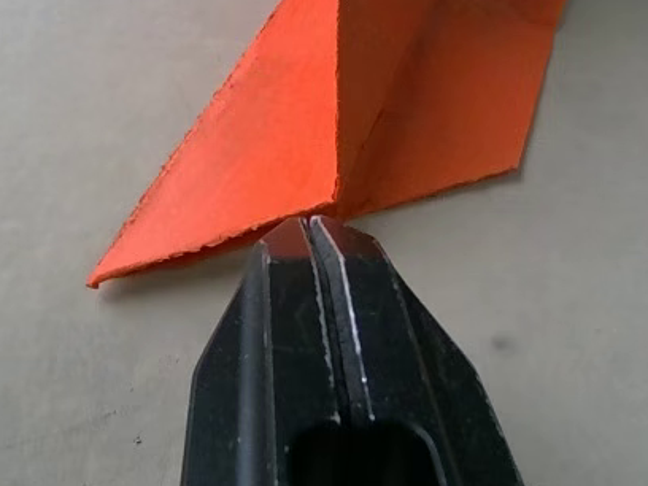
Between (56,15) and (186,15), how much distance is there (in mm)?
34

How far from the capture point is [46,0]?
154 mm

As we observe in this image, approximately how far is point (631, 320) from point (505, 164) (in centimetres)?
4.3

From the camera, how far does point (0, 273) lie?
11.8 cm

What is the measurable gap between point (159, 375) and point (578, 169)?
0.108 metres

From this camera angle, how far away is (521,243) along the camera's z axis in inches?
5.55

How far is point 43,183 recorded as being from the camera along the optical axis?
129 millimetres

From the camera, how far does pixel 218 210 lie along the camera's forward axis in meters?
0.128

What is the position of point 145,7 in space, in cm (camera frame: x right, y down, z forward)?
(-4.7, -6.2, 15.8)

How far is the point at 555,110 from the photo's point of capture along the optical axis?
163 millimetres

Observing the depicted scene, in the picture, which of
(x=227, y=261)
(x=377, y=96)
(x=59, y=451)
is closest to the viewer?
(x=59, y=451)

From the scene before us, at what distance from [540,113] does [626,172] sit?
2.4cm

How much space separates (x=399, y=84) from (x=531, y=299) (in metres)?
0.061

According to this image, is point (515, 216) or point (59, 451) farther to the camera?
point (515, 216)

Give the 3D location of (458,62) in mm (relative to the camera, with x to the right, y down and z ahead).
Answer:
(35, -47, 165)

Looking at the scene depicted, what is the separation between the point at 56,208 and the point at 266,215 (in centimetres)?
4.4

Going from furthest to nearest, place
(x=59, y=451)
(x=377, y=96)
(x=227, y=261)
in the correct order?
(x=377, y=96)
(x=227, y=261)
(x=59, y=451)

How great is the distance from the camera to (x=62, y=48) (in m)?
0.147

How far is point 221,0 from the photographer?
163 mm

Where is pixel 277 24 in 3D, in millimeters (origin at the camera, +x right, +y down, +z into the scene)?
(-12, -54, 152)

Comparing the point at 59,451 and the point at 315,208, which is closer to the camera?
the point at 59,451

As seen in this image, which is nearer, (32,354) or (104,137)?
(32,354)

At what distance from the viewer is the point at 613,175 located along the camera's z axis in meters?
0.155
